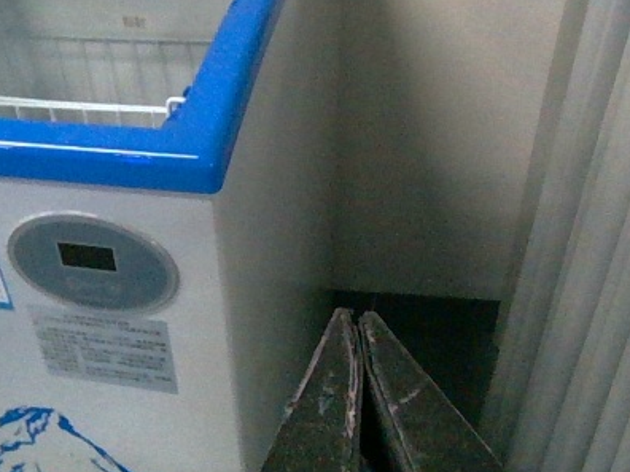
[INFO] estimated 3D distance, the spot at pixel <441, 421> to the spot at pixel <62, 270>: 352 millimetres.
[INFO] direct distance the spot at pixel <174, 420>–the spot at pixel <139, 234>: 158 millimetres.
[INFO] deeper object, the spot at pixel <174, 420> vs the spot at pixel <441, 421>: The spot at pixel <174, 420>.
[INFO] true distance the spot at pixel <108, 191> to the spot at pixel <38, 291>: 100 millimetres.
[INFO] depth of the spot at pixel <38, 291>: 397 millimetres.
[INFO] the spot at pixel <108, 191> camera range: 344 millimetres.
[INFO] shallower of the spot at pixel <62, 270> and the spot at pixel <23, 369>: The spot at pixel <62, 270>.
